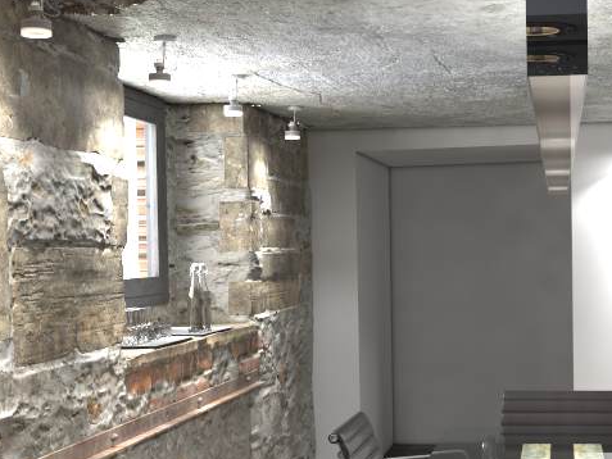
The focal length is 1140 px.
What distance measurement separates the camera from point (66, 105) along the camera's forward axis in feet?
11.8

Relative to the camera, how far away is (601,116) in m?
6.26

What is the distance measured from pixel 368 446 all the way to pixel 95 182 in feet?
4.20

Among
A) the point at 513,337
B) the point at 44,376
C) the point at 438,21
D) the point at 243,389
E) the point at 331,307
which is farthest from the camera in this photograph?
the point at 513,337

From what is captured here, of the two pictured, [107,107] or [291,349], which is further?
[291,349]

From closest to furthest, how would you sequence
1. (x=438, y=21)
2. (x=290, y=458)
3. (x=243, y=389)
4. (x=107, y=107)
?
(x=438, y=21) < (x=107, y=107) < (x=243, y=389) < (x=290, y=458)

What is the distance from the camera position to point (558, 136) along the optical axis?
2.07m

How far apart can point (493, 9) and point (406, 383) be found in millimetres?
5042

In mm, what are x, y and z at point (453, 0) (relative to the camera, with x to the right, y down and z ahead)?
(433, -671, 3340)

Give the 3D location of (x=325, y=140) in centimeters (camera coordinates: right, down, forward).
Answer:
(12, -54, 694)

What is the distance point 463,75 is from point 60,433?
2.27 metres

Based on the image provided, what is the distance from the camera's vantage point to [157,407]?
4.26 metres

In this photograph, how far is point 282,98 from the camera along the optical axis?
18.0 ft

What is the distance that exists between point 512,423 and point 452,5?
1861mm

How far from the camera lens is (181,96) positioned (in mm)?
5486

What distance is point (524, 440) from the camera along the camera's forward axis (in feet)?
13.5

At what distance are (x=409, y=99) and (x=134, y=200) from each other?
1401 mm

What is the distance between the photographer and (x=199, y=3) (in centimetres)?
341

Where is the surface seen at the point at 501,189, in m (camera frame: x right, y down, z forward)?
(1.39, -0.29, 8.06)

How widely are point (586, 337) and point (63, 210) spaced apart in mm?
3928

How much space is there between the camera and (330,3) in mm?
3388

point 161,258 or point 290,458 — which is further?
point 290,458

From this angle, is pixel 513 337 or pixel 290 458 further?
pixel 513 337
